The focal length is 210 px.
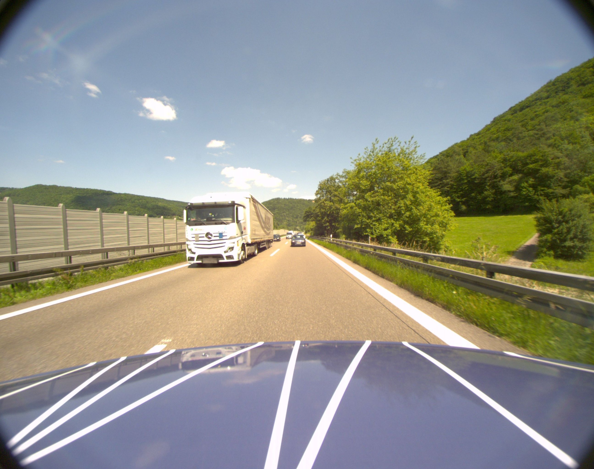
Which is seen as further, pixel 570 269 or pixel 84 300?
pixel 570 269

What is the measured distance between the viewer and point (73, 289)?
6.61m

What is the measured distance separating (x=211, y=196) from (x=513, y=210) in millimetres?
107574

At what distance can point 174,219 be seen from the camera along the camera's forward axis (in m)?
20.5

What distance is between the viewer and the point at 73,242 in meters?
11.3

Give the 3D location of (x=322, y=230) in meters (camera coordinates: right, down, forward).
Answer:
(5.54, -1.55, 47.41)

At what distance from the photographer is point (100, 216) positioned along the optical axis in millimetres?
12768

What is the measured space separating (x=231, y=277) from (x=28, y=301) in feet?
17.2

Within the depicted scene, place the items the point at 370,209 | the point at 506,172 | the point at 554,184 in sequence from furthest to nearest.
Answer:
the point at 506,172 → the point at 554,184 → the point at 370,209

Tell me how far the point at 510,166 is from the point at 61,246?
11559 cm

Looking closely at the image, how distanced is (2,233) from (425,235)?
26.7m

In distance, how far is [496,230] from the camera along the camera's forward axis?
5434 centimetres

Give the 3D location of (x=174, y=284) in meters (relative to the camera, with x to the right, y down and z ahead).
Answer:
(-4.34, 1.67, 7.29)

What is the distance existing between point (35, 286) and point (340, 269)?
10214 mm

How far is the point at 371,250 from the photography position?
9.92 metres

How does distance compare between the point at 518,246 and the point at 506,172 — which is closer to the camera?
the point at 518,246

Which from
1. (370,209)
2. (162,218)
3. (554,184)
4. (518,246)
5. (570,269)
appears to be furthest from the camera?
(554,184)

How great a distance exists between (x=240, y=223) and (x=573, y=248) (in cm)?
4236

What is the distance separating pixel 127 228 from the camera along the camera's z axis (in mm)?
14805

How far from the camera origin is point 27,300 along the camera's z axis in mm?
5488

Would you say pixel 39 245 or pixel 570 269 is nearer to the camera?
pixel 39 245

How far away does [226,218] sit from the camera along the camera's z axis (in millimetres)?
11863

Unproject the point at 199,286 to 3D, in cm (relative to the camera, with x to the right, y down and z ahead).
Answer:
(-328, 164, 695)
